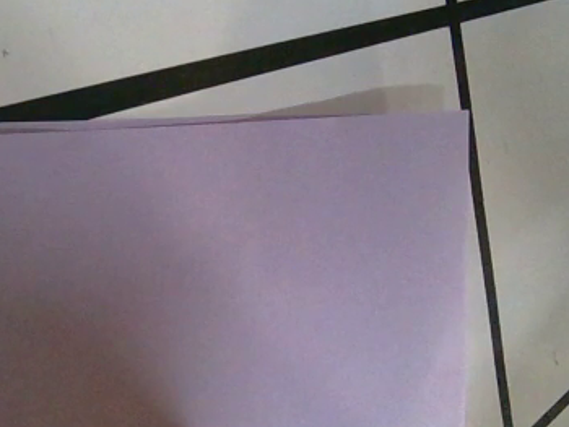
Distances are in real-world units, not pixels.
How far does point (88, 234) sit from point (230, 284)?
0.025m

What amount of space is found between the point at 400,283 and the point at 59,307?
0.069 m

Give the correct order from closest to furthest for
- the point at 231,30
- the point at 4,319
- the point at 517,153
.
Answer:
the point at 4,319
the point at 231,30
the point at 517,153

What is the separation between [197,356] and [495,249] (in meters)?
0.082

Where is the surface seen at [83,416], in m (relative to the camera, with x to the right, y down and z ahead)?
(-0.026, 0.026, 0.079)

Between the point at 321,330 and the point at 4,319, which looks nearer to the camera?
the point at 4,319

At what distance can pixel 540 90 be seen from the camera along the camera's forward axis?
15.9 cm

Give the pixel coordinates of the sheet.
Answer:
[192, 306]

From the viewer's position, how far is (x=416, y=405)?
13.0 cm

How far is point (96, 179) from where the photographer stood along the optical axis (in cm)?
8.0

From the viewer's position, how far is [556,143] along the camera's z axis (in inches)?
6.53

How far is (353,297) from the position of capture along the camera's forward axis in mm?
116

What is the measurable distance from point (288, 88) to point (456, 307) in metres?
0.063

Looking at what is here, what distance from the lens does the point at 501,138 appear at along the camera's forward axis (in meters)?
0.148

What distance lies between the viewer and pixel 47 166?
0.076m

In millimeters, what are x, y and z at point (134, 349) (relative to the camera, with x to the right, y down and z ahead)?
(-20, 18, 84)

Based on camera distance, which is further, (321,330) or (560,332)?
(560,332)

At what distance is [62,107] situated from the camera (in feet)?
0.253
